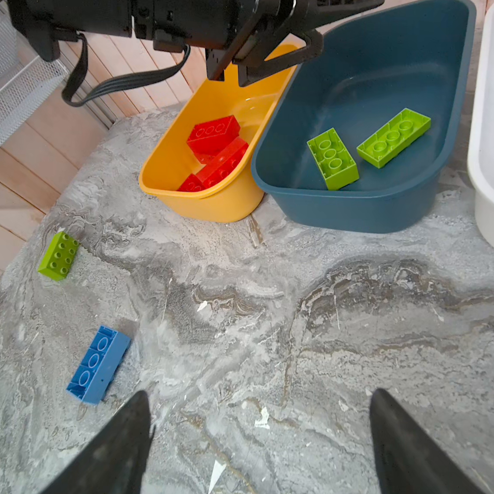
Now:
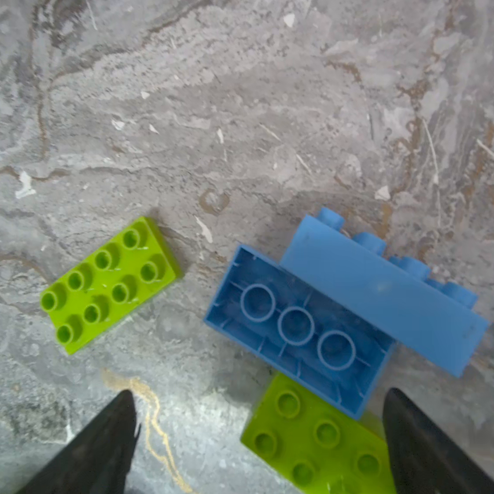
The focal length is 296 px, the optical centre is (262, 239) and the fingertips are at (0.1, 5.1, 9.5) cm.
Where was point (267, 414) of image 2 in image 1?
out of view
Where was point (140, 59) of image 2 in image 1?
[369, 364]
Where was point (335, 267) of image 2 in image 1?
out of view
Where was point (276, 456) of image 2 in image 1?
out of view
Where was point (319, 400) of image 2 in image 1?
out of view
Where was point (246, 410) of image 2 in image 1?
out of view
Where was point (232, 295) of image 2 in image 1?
out of view
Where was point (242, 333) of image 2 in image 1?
out of view
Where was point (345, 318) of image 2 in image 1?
out of view
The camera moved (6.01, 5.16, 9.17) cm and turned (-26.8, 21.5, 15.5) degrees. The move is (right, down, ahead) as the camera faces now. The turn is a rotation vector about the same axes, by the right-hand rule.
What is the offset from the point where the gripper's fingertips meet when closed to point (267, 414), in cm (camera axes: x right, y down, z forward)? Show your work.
Same point in image 1: out of view, so can't triangulate
Depth ≈ 11.4 cm
Right of the camera ≈ 0.2 cm
Down from the camera ≈ 6.3 cm
From the fingertips = (right, down, depth) − fingertips = (0.2, 6.3, 11.4) − (0.1, 5.1, 9.5) = (0.1, 1.2, 1.9) cm
Between the fingers? no
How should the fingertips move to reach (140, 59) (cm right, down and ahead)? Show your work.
Same point in image 1: (369, 364)
Lens distortion: small, but non-square pixels can throw off triangulation
Depth ≈ 15.7 cm
Right of the camera ≈ -6.4 cm
Down from the camera ≈ -8.9 cm
From the fingertips = (right, down, depth) − fingertips = (-6.4, -8.9, 15.7) − (0.1, 5.1, 9.5) = (-6.5, -14.0, 6.2) cm
Between the fingers? no
